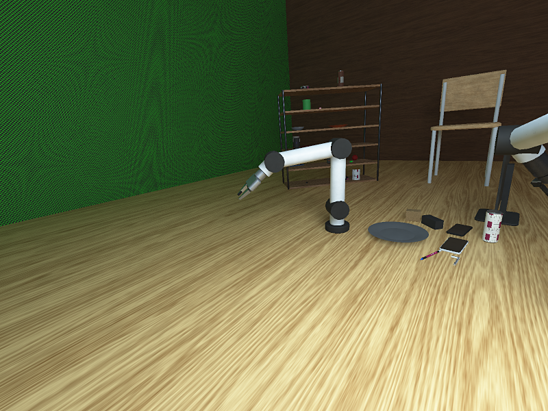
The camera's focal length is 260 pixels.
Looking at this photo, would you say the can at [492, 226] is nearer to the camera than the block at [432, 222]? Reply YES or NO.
YES.
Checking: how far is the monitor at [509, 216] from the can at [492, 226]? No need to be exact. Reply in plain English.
Estimated: 0.4 metres.
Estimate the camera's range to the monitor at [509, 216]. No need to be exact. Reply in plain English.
It's 1.3 metres away.
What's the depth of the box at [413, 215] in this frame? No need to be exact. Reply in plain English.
I'd say 1.4 metres.
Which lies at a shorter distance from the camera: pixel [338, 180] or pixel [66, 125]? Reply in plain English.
Pixel [338, 180], by the look of it.
